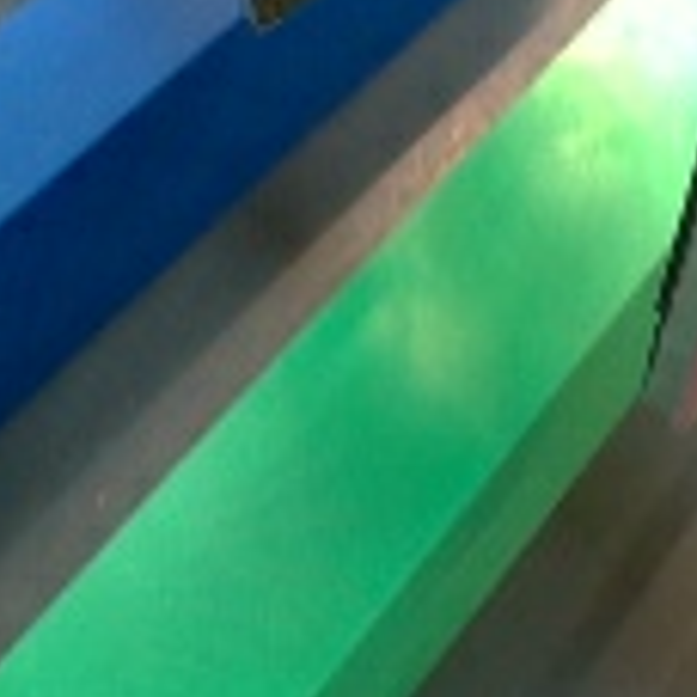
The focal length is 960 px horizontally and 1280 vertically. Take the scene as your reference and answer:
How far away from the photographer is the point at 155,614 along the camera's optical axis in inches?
5.75

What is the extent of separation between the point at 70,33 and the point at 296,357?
0.081m

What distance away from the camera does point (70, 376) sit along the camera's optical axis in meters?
0.211

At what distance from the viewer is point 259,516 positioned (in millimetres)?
151

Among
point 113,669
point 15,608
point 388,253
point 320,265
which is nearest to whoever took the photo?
point 113,669

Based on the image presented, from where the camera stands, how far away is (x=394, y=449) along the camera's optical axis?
0.153 meters

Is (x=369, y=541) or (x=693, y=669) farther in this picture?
(x=693, y=669)

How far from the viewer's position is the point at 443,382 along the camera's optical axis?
157mm

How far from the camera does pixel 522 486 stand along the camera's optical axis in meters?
0.164

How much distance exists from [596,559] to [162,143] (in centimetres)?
10.8

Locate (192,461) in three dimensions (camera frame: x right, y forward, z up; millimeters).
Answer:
(-25, 156, -14)

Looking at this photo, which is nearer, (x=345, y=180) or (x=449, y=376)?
(x=449, y=376)

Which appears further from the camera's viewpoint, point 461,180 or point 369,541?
point 461,180

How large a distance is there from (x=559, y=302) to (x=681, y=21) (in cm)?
5.8

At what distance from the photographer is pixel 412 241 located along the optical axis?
16.9 centimetres

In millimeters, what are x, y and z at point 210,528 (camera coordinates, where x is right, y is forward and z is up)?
(-21, 151, -21)

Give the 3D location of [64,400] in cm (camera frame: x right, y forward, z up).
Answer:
(-6.0, 20.9, -0.8)

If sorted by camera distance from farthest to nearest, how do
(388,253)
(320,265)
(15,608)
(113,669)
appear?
1. (320,265)
2. (15,608)
3. (388,253)
4. (113,669)

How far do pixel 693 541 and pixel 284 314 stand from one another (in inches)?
3.63

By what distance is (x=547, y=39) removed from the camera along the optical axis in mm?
238

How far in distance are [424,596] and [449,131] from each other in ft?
0.336

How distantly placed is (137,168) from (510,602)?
99 mm

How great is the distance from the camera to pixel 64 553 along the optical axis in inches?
7.62
